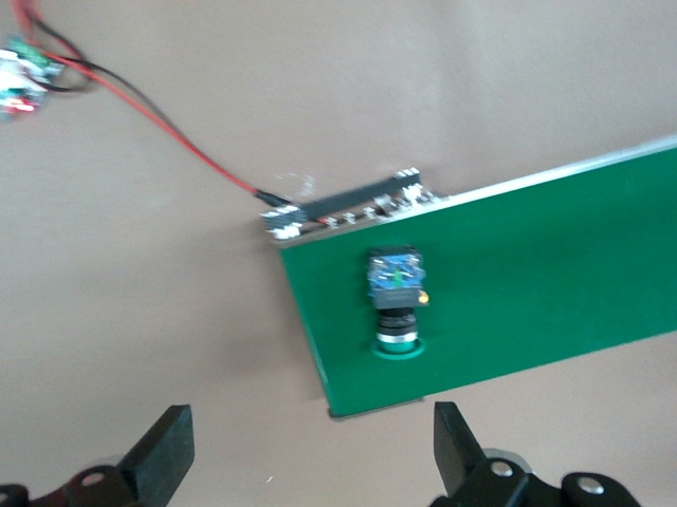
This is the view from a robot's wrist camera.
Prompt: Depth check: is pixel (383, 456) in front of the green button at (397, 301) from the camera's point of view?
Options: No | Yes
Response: No

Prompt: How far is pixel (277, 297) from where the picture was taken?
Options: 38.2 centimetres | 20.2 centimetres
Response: 38.2 centimetres

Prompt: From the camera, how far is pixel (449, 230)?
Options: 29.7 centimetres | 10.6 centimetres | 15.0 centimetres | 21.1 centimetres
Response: 29.7 centimetres

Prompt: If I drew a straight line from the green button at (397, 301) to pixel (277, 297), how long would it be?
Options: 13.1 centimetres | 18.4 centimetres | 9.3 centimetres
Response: 13.1 centimetres

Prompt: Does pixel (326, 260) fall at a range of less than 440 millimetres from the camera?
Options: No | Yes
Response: Yes

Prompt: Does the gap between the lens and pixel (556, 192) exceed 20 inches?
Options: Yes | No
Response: No

